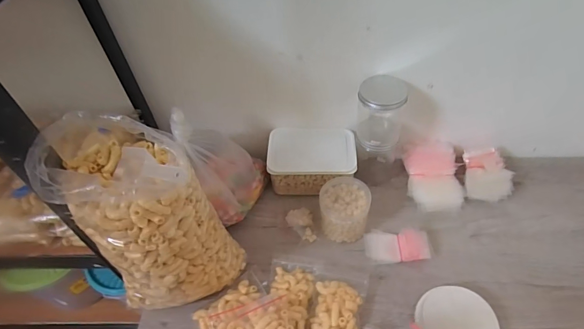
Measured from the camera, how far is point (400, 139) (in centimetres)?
76.0

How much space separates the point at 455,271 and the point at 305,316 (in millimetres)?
285

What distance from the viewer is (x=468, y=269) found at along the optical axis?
2.191 feet

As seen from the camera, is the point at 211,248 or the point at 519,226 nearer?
the point at 211,248

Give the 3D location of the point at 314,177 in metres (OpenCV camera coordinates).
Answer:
(0.047, 0.027, 0.761)

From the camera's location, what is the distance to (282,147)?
0.78 meters

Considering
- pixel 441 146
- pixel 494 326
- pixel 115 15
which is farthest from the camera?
pixel 441 146

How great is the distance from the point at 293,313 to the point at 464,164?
1.549 ft

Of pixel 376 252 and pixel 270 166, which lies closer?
pixel 376 252

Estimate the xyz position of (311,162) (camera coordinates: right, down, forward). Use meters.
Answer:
(0.041, -0.005, 0.760)

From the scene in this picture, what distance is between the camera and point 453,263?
2.208 ft

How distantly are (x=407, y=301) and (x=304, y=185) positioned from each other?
0.30m

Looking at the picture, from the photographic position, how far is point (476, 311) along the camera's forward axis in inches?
22.88

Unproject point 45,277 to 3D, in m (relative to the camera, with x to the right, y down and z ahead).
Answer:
(-0.560, 0.257, 0.829)

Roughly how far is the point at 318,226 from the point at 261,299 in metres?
0.20

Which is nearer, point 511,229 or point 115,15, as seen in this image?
point 115,15

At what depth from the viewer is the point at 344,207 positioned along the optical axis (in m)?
0.69

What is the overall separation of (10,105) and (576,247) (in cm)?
92.8

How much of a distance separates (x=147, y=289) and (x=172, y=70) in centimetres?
41.4

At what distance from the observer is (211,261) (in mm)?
595

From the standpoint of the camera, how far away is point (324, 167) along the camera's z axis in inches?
29.64

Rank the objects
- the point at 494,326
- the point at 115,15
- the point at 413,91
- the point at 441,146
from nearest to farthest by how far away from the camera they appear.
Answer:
1. the point at 494,326
2. the point at 115,15
3. the point at 413,91
4. the point at 441,146

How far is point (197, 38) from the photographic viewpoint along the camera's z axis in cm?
69.6
